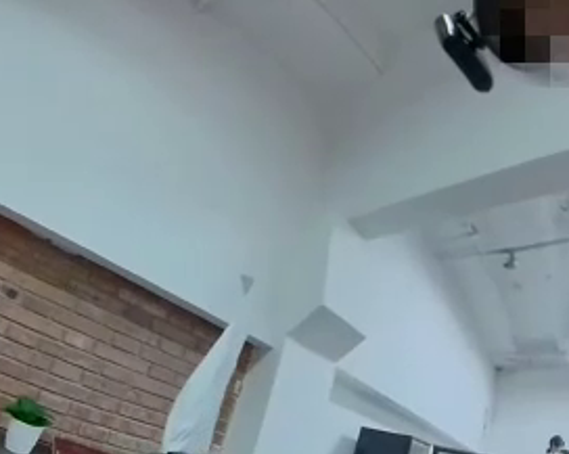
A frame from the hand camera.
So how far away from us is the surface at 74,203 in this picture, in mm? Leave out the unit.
907
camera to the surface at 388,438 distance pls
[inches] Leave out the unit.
68.8
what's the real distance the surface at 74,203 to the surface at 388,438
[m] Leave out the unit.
2.122
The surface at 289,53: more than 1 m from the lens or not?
Yes
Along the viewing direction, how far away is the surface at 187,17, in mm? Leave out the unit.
1665
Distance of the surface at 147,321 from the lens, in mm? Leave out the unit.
1110
